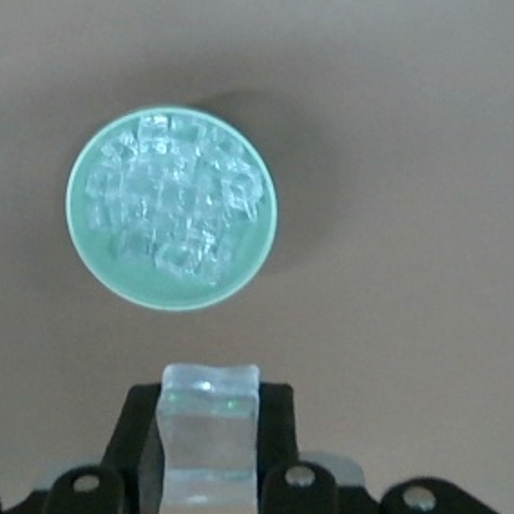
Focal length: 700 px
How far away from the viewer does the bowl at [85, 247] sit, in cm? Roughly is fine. It's roughly 45 centimetres from the lens.
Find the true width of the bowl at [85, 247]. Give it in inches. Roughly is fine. About 5 inches across.
